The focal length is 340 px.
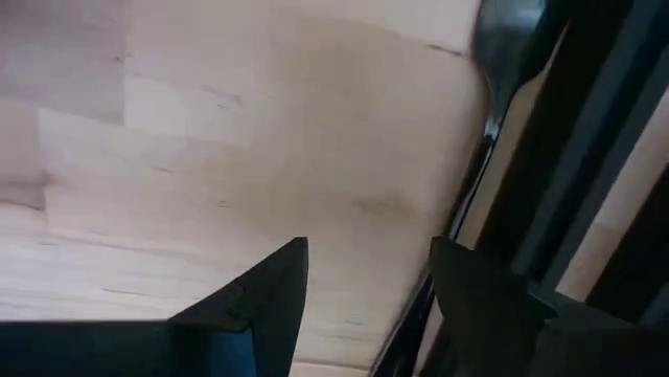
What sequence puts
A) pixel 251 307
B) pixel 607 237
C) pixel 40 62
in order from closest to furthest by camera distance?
pixel 251 307 < pixel 40 62 < pixel 607 237

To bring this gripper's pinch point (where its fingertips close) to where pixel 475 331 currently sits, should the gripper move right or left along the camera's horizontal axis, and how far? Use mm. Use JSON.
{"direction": "right", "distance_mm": 22}

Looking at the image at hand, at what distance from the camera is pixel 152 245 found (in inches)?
4.88

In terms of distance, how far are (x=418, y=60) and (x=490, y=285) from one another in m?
0.070

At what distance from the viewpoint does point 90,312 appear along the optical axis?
133 millimetres

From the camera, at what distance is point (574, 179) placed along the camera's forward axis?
0.108 m

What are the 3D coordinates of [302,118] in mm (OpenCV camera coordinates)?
(-11, -23, 110)

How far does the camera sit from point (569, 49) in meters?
0.102

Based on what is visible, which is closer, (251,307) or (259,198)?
(251,307)

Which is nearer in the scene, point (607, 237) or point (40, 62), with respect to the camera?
point (40, 62)

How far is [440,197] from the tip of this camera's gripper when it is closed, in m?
0.034

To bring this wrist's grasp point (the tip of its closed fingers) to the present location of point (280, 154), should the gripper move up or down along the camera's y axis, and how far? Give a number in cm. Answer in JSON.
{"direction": "up", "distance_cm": 3.1}

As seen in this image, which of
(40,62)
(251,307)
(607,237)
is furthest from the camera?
(607,237)

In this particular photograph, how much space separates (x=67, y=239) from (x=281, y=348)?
9.9 cm

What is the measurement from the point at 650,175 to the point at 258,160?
13.8 centimetres

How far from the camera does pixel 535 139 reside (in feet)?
0.364

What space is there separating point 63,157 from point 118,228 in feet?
0.096

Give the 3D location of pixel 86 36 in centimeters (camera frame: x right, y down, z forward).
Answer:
(-7.3, -4.5, 9.8)

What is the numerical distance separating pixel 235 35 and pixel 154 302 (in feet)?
0.343

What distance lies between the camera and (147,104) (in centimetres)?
10.6

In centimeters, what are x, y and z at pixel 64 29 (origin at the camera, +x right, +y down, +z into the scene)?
(-7.9, -4.7, 9.7)

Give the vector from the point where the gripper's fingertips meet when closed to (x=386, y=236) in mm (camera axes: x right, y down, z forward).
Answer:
(8, -1, 18)

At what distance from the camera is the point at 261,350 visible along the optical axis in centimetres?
6.1

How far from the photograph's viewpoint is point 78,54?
10.0 centimetres

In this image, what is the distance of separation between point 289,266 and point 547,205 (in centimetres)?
8.8

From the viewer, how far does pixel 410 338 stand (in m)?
0.142
